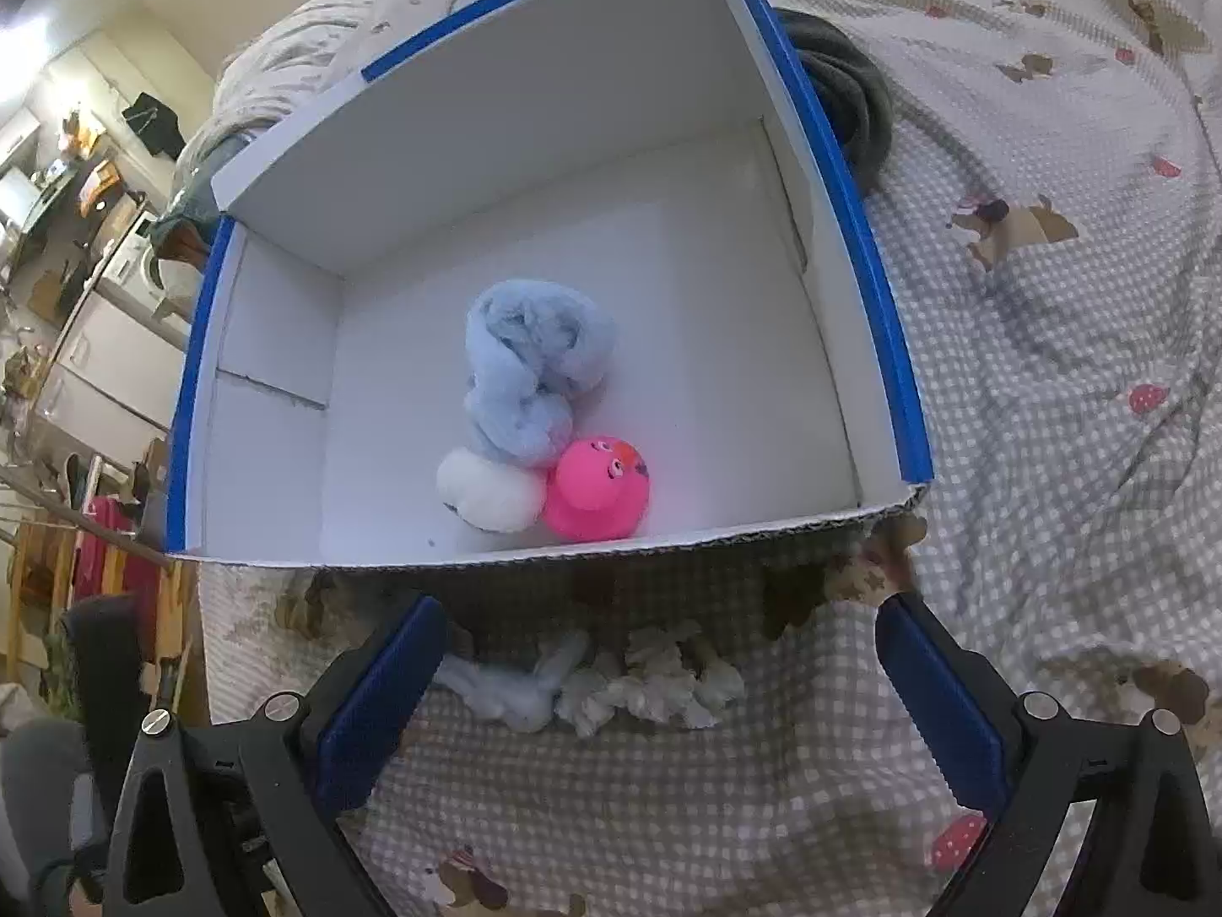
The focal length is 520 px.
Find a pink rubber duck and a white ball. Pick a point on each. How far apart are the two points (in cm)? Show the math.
Pink rubber duck: pixel (597, 490), depth ≈ 19.8 cm
White ball: pixel (488, 490), depth ≈ 19.0 cm
Difference across the image ≈ 4.2 cm
Depth difference = 19.8 − 19.0 = 0.8 cm
Distance = √(difference across the image² + depth difference²) = √(4.2² + 0.8²) = 4.3 cm
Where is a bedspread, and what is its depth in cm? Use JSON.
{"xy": [1091, 371], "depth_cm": 17.0}
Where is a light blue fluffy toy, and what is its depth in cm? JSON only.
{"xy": [534, 363], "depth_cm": 20.2}
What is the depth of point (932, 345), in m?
0.213
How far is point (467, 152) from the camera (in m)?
0.246
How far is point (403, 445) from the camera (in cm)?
27.9
